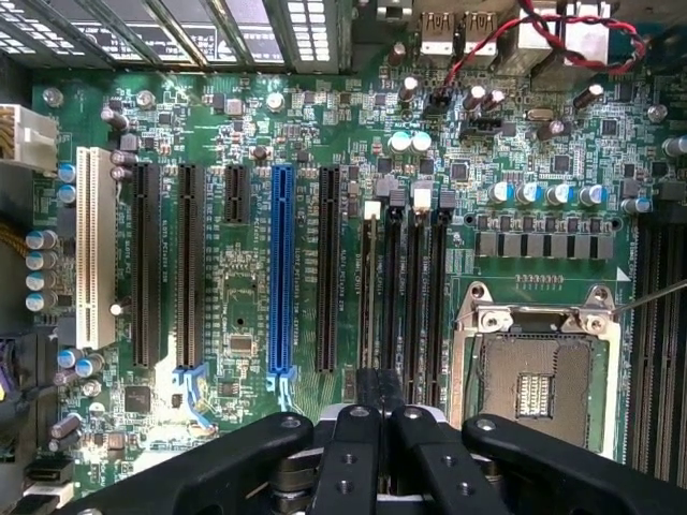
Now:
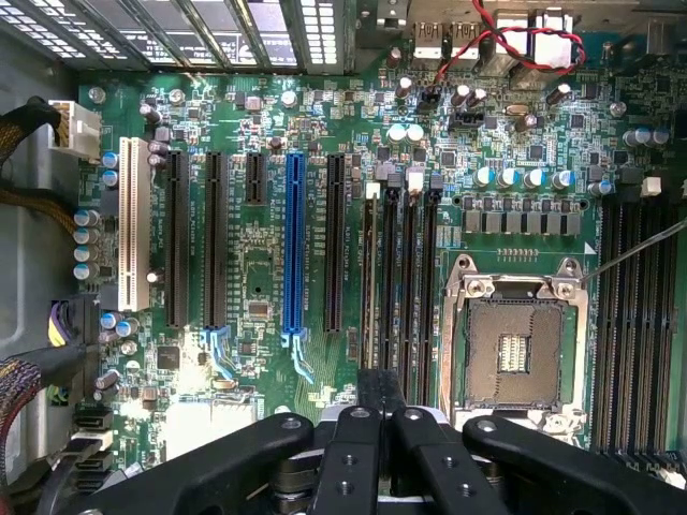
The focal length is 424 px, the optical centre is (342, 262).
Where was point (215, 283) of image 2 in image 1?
[189, 315]
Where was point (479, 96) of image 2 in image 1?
[496, 98]
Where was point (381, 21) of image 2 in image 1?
[382, 11]
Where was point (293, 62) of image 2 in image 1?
[280, 59]
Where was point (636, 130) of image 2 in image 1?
[678, 137]
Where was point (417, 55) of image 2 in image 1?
[424, 50]
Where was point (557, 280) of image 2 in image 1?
[585, 312]
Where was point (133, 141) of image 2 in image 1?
[92, 151]
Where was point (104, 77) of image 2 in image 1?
[62, 77]
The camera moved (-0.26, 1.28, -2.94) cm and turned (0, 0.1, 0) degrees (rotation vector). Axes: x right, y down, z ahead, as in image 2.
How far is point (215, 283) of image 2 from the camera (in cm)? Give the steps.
In image 1: (189, 315)
Lens distortion: small
With the camera's turn undone = (189, 315) rotated by (0, -0.1, 0) degrees = (188, 315)
Parallax in y = 315 - 283 = 32 px
Pixels from centre = 315 - 262 = 53 px
Depth = (focal length · move down - pixels from centre · move ahead) / parallax = (424 · 1.28 - 53 · (-2.94)) / 32 = (542.72 - (-155.82)) / 32 = 698.54 / 32 = 21.8 cm
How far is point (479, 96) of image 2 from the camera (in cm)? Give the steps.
In image 1: (496, 98)
Lens distortion: small
With the camera's turn undone = (496, 98) rotated by (0, -0.1, 0) degrees = (495, 98)
Parallax in x = 495 - 479 = 16 px
Pixels from centre = 495 - 342 = 153 px
Depth = (focal length · move right - pixels from centre · move ahead) / parallax = (424 · (-0.26) - 153 · (-2.94)) / 16 = (-110.24 - (-449.82)) / 16 = 339.58 / 16 = 21.2 cm
